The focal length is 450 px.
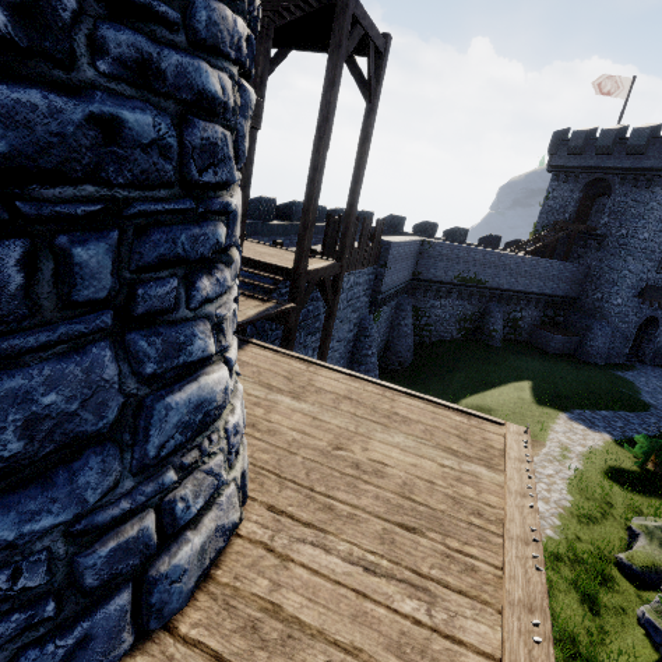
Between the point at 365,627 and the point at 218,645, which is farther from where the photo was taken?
the point at 365,627

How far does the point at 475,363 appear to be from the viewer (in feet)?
97.6

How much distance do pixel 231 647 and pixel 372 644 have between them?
2.71 ft

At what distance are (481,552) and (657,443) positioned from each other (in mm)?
19356

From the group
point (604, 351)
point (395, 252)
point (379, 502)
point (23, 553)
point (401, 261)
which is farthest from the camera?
point (604, 351)

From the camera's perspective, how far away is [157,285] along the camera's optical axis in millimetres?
2414

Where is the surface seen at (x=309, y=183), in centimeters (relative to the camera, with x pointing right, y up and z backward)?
(-50, 331, -1018)

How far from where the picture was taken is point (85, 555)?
214 cm

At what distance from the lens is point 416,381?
2817cm

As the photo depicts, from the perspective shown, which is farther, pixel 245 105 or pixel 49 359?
pixel 245 105

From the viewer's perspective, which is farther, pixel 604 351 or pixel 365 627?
pixel 604 351

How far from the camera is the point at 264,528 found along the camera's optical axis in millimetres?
3329

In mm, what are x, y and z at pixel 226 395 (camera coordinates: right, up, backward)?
(-743, -466, -3155)

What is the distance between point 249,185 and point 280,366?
392 cm

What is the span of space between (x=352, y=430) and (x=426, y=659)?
2.63 metres

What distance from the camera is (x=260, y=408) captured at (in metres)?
5.12

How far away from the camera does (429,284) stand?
30744mm

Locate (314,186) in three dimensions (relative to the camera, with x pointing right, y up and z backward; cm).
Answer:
(-37, 324, -1015)

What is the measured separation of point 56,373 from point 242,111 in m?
1.86

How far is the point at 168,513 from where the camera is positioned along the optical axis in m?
2.58

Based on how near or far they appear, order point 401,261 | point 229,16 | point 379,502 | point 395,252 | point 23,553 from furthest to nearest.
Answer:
point 401,261
point 395,252
point 379,502
point 229,16
point 23,553

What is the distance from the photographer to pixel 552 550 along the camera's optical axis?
11910mm

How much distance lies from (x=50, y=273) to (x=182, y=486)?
1.47 meters
